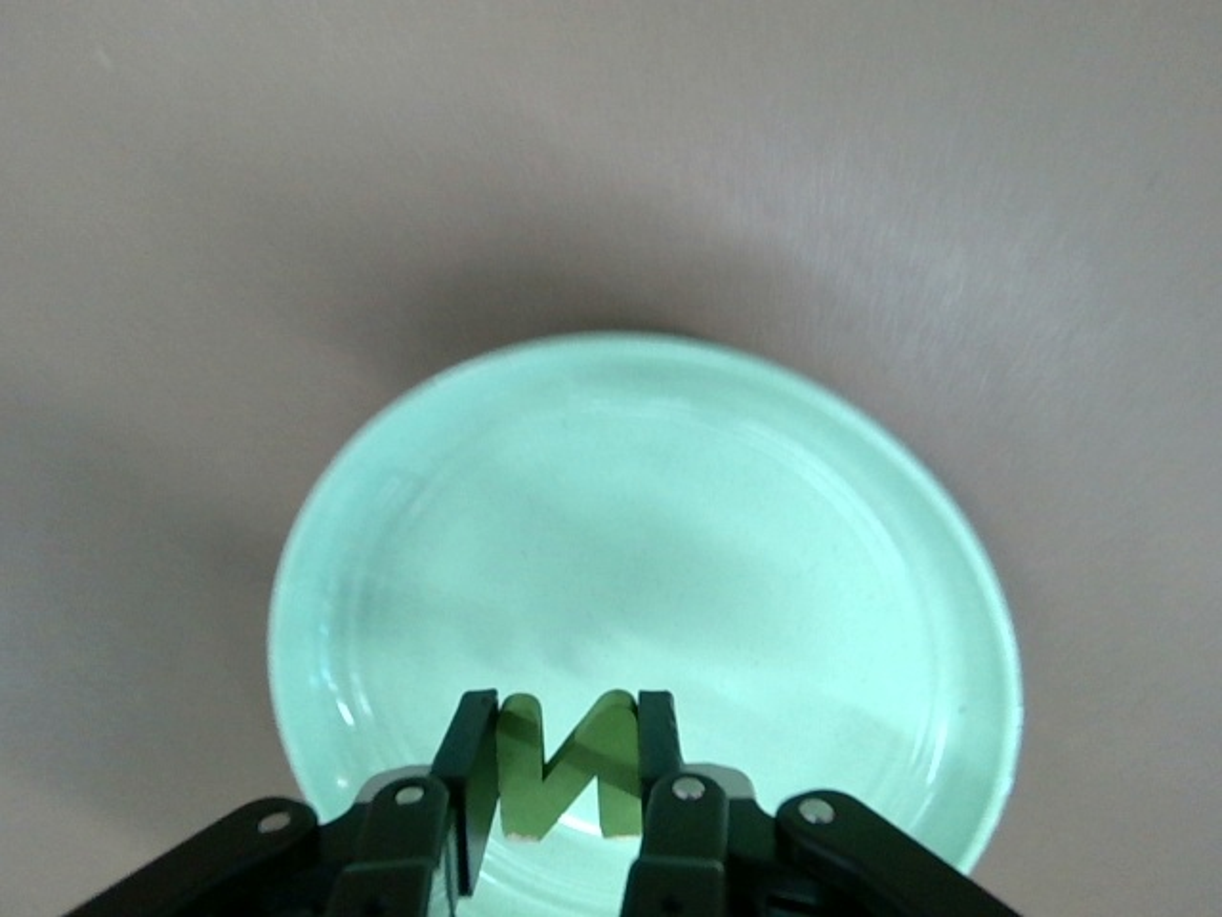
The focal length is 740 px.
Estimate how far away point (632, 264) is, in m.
0.19
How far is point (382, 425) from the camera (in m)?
0.19
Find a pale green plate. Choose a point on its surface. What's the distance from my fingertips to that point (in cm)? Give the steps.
Where the fingertips would meet: pixel (566, 730), depth ≈ 16.4 cm
Pale green plate: pixel (583, 516), depth ≈ 20.6 cm
Forward = object depth - fingertip depth = 20.6 - 16.4 = 4.2 cm
Right of the fingertips ≈ 0.2 cm
Down from the fingertips ≈ -4.4 cm
Distance = sqrt(forward^2 + right^2 + down^2) = sqrt(4.2^2 + 0.2^2 + (-4.4)^2) = 6.1 cm
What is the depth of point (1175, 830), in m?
0.20
